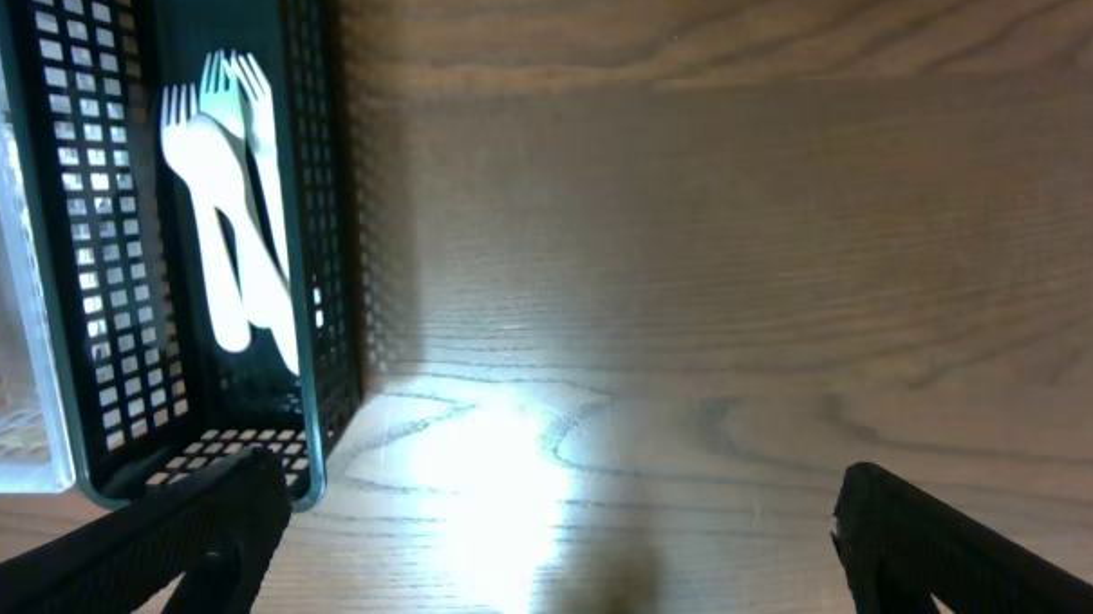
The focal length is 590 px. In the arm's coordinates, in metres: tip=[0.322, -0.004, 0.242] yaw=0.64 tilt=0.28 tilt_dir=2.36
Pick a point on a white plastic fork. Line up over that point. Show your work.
White plastic fork: pixel (177, 98)
Spot straight below the gripper: (577, 282)
Offset right in the image ~ -0.228 m
Offset up in the image ~ 0.104 m
Image right, in the arm's axes = (cos(yaw), sin(yaw)) = (cos(0.64), sin(0.64)) = (0.802, 0.597)
Image up, in the arm's axes = (-sin(yaw), cos(yaw)) = (-0.597, 0.802)
Move = offset right * image right + offset up * image up = -0.228 * (0.802, 0.597) + 0.104 * (-0.597, 0.802) = (-0.245, -0.053) m
New position = tip + move = (0.322, -0.004) + (-0.245, -0.053) = (0.077, -0.057) m
Length of the move = sqrt((-0.245)**2 + (-0.053)**2) = 0.251 m
Already lined up (within 0.02 m)? 0.251 >= 0.02, so no
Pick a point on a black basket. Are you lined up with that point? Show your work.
Black basket: pixel (111, 27)
Spot straight below the gripper: (577, 282)
Offset right in the image ~ -0.243 m
Offset up in the image ~ 0.135 m
Image right, in the arm's axes = (cos(yaw), sin(yaw)) = (cos(0.64), sin(0.64)) = (0.802, 0.597)
Image up, in the arm's axes = (-sin(yaw), cos(yaw)) = (-0.597, 0.802)
Move = offset right * image right + offset up * image up = -0.243 * (0.802, 0.597) + 0.135 * (-0.597, 0.802) = (-0.275, -0.037) m
New position = tip + move = (0.322, -0.004) + (-0.275, -0.037) = (0.047, -0.041) m
Length of the move = sqrt((-0.275)**2 + (-0.037)**2) = 0.277 m
Lined up (within 0.02 m)? 0.277 >= 0.02, so no
